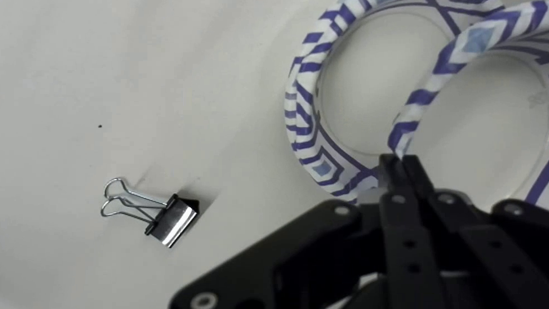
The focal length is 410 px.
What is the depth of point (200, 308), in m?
0.084
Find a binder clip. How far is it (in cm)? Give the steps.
Location: (168, 224)
Edges: (105, 201), (189, 225)
Size in pixels = sqrt((189 - 105)**2 + (225 - 201)**2) = 87 px
Actual size ~ 5.4 cm
Depth = focal length * actual size / size in pixels = 410 * 5.4 / 87 = 25.4 cm
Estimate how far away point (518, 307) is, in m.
0.076
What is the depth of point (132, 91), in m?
0.232
